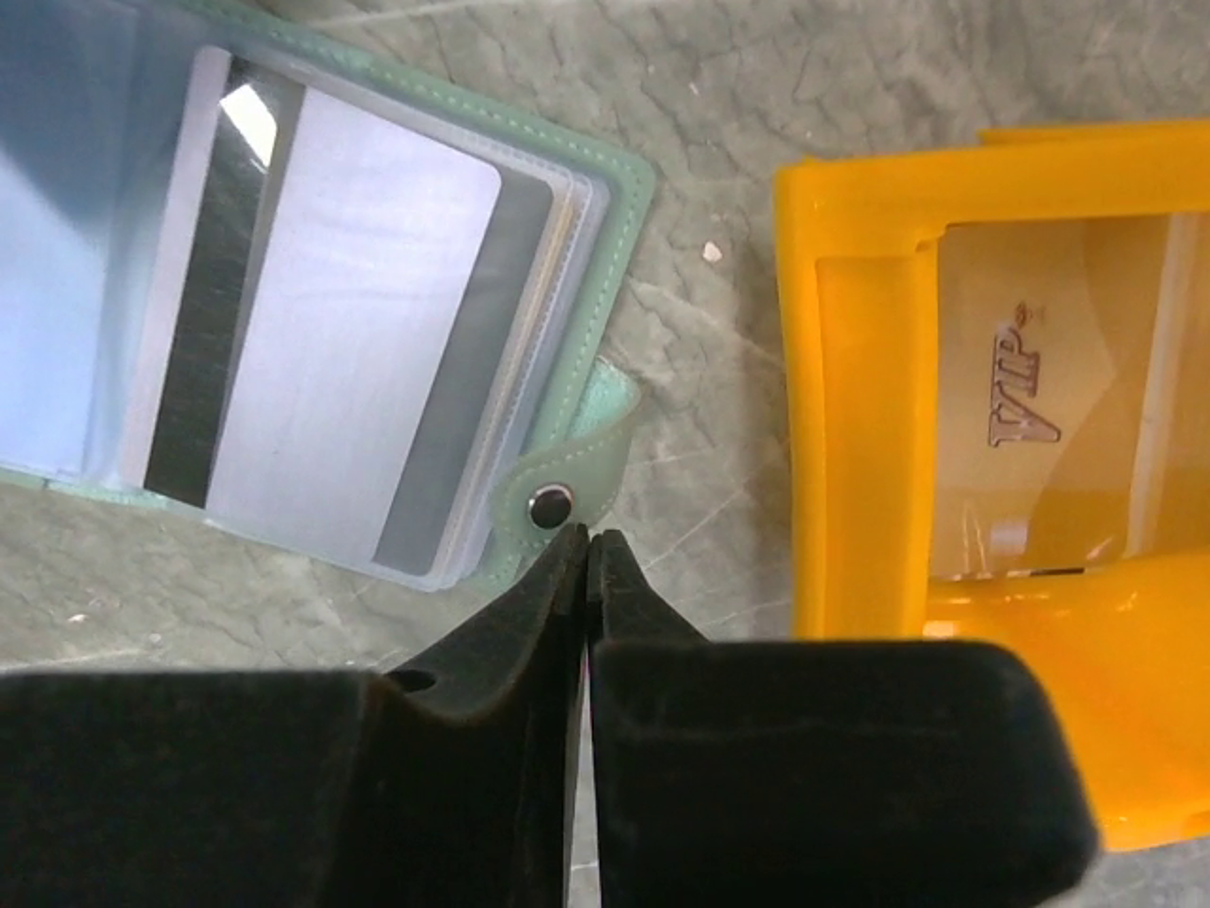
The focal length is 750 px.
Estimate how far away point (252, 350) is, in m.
0.14
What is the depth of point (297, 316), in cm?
13.8
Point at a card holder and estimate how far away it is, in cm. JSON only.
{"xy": [343, 301], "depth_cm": 13.7}
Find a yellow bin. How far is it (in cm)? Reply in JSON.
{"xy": [997, 301], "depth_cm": 15.6}
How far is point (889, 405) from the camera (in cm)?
13.4
